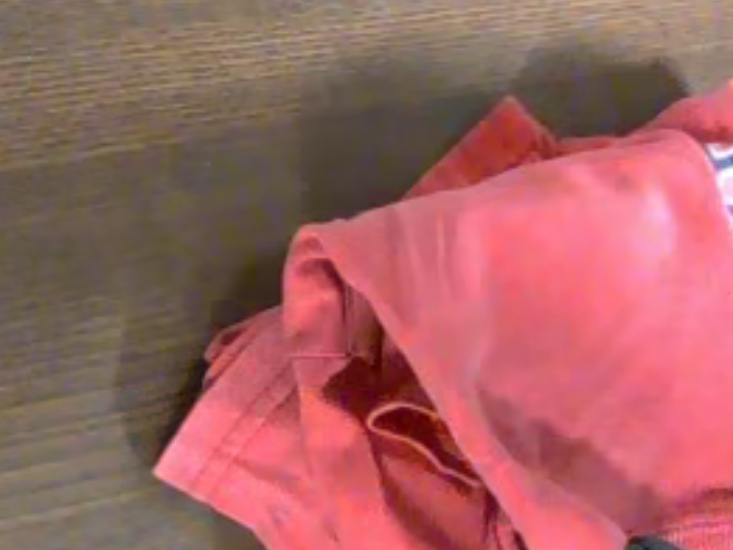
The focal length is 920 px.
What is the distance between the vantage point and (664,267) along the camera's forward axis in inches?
10.14

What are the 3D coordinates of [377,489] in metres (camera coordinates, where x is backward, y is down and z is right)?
(-0.243, 0.056, 0.002)

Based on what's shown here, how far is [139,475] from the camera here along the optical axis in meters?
0.269

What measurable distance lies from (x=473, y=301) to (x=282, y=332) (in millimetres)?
54

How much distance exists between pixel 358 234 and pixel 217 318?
0.238ft

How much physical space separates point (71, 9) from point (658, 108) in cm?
22.0

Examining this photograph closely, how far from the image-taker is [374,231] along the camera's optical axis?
23.0 cm

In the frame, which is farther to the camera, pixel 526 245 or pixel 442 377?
pixel 526 245

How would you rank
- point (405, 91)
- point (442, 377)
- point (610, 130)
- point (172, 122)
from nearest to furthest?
1. point (442, 377)
2. point (172, 122)
3. point (405, 91)
4. point (610, 130)

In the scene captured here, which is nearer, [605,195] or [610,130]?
[605,195]

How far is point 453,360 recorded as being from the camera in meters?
0.223

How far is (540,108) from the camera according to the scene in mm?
339

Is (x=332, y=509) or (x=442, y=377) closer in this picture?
(x=442, y=377)

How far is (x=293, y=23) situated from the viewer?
298mm

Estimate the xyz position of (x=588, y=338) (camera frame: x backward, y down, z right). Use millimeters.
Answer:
(-243, 16, 55)

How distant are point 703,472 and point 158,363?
0.153 meters

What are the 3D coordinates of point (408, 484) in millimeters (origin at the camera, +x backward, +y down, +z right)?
(-244, 55, 10)

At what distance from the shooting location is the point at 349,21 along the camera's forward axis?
1.009 ft

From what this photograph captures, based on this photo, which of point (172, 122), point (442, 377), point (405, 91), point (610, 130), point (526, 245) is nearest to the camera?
point (442, 377)

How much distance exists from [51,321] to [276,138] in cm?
9.2

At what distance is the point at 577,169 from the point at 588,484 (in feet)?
0.270

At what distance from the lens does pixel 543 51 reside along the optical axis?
1.120 feet

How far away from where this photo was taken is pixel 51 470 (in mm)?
257
